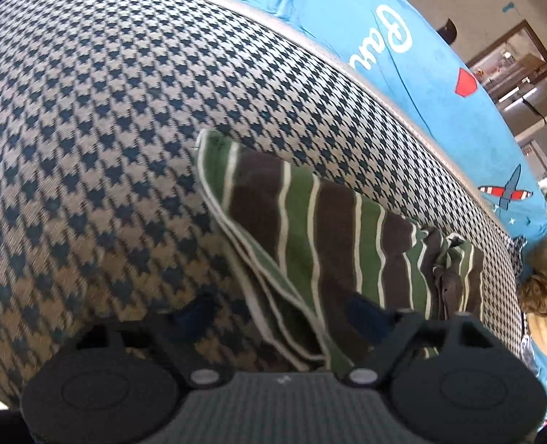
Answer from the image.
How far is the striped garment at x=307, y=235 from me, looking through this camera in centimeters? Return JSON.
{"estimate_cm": 20.7}
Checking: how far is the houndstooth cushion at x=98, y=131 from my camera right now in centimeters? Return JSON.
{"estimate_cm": 17.1}
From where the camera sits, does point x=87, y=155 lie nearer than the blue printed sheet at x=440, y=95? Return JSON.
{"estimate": true}
